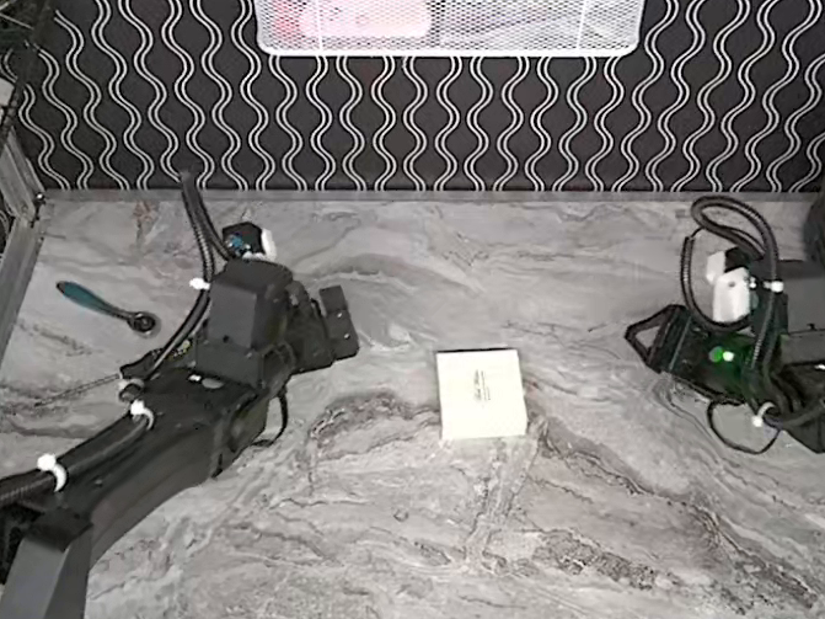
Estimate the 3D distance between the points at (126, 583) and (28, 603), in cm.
47.2
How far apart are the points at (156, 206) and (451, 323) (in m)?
0.433
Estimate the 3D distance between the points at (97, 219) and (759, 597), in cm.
90.9
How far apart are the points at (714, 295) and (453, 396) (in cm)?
29.6
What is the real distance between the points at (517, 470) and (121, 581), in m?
0.416
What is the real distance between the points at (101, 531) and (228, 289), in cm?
22.8
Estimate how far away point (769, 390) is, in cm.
72.8
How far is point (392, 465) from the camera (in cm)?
98.4
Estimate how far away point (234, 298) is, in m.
0.702
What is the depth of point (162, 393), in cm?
65.9
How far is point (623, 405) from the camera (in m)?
1.033
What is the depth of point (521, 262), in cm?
116.5
